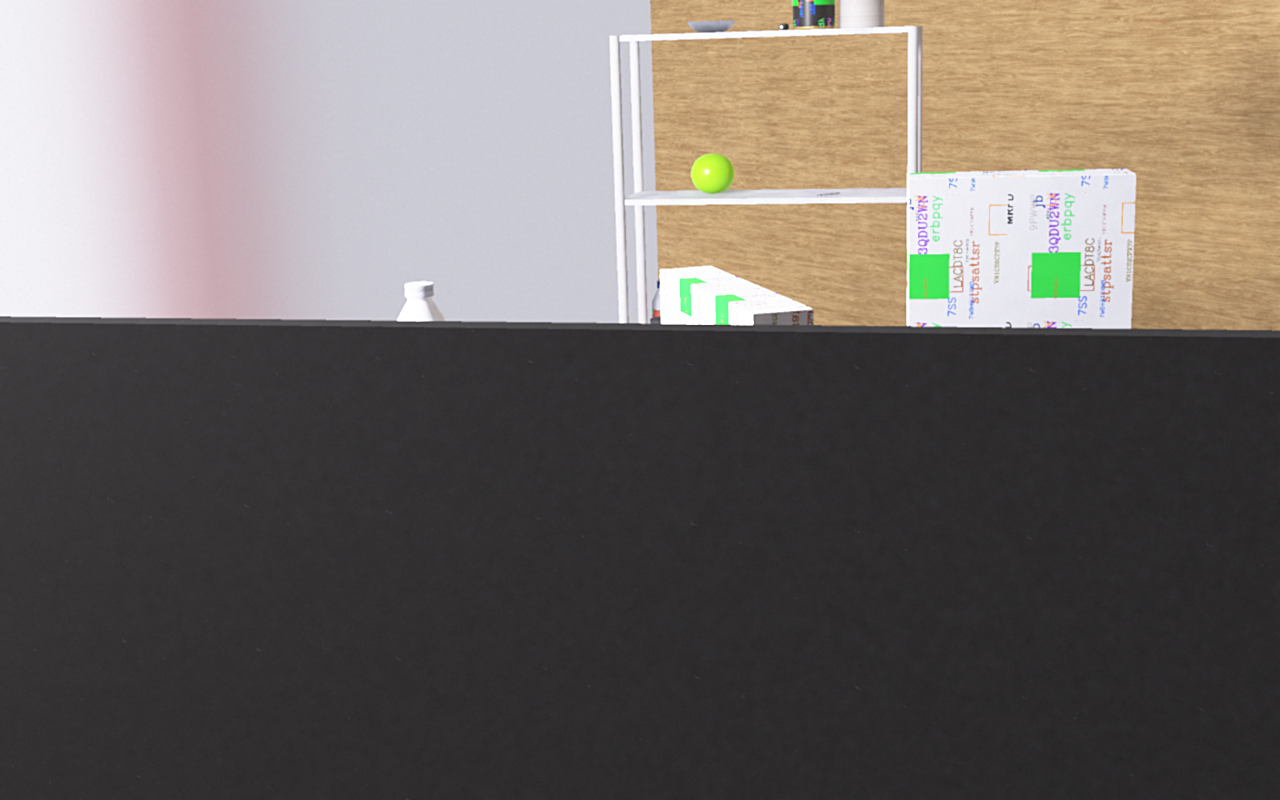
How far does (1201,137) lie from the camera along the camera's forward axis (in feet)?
14.944

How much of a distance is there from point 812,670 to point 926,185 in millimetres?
712

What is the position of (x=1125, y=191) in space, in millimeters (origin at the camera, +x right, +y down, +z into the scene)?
(434, -187, 1472)

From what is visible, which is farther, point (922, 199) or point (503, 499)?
point (922, 199)

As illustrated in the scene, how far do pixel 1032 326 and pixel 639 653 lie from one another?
726mm

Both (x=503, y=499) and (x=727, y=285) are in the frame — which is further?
(x=727, y=285)

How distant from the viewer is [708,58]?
643.1 centimetres

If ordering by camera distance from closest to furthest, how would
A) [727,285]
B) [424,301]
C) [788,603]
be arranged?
[788,603], [727,285], [424,301]

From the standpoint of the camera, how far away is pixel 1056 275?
58.90 inches

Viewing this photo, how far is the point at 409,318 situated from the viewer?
5.719ft

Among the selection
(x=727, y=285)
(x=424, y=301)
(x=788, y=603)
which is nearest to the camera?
(x=788, y=603)

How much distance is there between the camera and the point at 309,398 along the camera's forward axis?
3.046 ft

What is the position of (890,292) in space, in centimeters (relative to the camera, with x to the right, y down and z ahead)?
(87.3, -37.5, 573.2)

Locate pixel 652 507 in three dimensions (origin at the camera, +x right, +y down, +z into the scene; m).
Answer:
(0.007, 0.058, 0.894)

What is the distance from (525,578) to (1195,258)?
4.081m

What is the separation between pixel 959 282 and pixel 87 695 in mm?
856

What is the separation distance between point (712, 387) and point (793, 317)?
458 millimetres

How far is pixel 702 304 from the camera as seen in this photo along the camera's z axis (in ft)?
4.724

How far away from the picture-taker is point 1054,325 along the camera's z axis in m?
1.506

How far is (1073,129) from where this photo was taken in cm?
493.5

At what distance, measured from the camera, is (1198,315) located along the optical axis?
465.0cm

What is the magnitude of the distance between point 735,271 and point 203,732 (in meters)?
5.572
